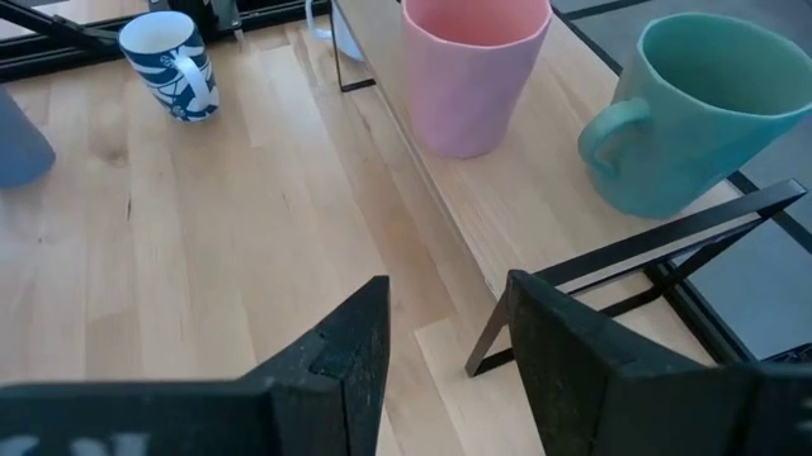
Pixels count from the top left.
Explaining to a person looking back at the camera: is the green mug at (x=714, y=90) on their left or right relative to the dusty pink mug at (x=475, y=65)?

left

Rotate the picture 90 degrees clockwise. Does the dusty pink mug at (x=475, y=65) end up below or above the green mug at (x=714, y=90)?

above

